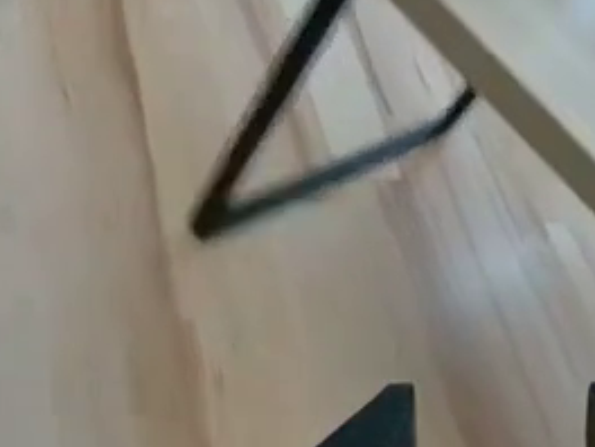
Tell me how far into the scene the spot at pixel (456,396) sits, measured from the camera. (in millimeters)
314mm
Tell me how far into the scene the spot at pixel (109,391) sits, measured from the camera. (in millimeters)
256mm
Tell me how far into the scene the spot at pixel (296,183) sits, measured from the camera. (in millimeters)
356mm
Tell me how far into the scene the spot at pixel (334,104) sits, measured from the camera. (in millimeters)
414mm
Tell me how far into the scene the spot at pixel (339,123) sits, measured from the camera. (in millimeters)
406mm
Tell me how far into the scene the spot at pixel (278,14) sits, measured from the camera. (in millimeters)
448mm
